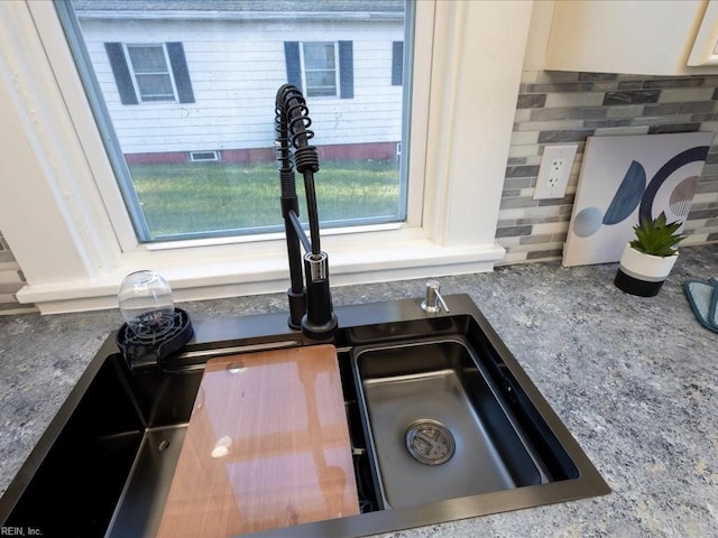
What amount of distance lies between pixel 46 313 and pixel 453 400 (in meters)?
1.01

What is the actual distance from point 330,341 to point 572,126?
0.79m

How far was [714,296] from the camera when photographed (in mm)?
913

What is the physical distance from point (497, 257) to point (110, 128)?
1.01 meters

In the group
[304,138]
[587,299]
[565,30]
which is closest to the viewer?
[304,138]

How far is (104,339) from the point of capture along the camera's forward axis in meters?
0.86

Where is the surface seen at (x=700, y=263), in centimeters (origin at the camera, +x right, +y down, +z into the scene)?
(98, -1, 110)

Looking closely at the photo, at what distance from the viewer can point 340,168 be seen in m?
1.02

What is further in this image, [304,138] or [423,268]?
[423,268]

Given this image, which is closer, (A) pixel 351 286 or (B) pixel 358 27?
(B) pixel 358 27

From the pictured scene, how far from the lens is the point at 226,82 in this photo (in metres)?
0.87

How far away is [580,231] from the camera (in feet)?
3.48

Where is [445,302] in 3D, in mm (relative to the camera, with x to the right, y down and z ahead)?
(203, 77, 900)

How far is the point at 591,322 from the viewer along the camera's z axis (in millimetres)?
880

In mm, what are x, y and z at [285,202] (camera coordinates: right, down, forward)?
(-138, -125, 723)

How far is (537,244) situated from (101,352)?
111 centimetres

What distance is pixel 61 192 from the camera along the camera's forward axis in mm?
855

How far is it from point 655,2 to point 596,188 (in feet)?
1.55

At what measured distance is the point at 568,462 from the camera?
1.92 feet

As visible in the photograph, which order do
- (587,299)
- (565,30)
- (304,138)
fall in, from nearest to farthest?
(304,138), (565,30), (587,299)

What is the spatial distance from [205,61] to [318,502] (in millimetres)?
889

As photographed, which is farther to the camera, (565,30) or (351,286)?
(351,286)

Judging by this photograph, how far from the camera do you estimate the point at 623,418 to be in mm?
648
